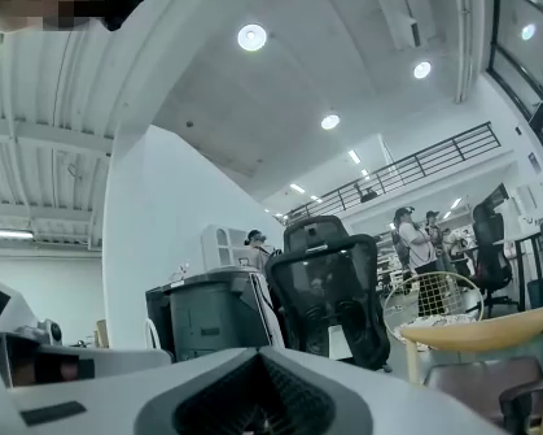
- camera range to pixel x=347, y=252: 84 cm
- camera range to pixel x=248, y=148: 609 cm
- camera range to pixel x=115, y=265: 98 cm
